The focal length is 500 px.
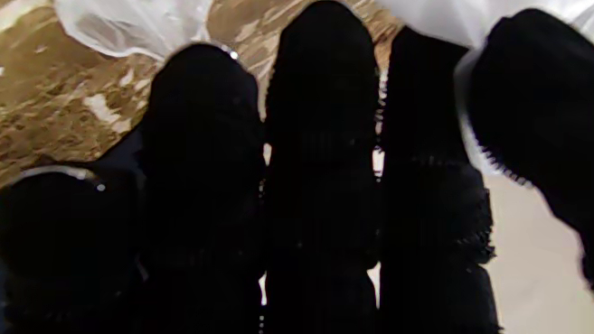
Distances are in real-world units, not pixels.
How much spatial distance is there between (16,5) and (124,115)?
0.269ft

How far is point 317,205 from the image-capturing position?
0.089 m

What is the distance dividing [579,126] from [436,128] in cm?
3.1

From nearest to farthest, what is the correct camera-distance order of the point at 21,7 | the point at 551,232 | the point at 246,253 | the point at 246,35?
the point at 246,253
the point at 21,7
the point at 246,35
the point at 551,232

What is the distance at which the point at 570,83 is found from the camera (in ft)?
0.223

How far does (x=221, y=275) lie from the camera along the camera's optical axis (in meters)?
0.086

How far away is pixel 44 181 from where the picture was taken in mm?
77

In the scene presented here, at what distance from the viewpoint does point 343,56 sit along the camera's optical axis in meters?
0.093

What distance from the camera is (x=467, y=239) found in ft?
0.300

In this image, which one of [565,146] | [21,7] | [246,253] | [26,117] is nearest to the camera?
[565,146]

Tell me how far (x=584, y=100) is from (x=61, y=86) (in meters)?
0.145

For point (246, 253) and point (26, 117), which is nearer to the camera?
point (246, 253)

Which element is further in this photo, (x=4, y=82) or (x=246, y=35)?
(x=246, y=35)

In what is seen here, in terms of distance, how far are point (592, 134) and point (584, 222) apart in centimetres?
1.2

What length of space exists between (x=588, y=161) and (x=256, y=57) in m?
0.211

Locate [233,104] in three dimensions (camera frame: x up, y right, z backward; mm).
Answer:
(12, -11, -90)

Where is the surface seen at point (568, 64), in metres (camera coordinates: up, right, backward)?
(0.015, 0.039, -0.069)

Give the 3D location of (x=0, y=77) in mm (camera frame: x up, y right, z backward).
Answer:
(24, -80, -135)

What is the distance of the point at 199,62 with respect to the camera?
0.091m

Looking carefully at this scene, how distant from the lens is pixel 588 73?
0.068 m

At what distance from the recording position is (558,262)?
0.627 meters

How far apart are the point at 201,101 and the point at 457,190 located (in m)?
0.050
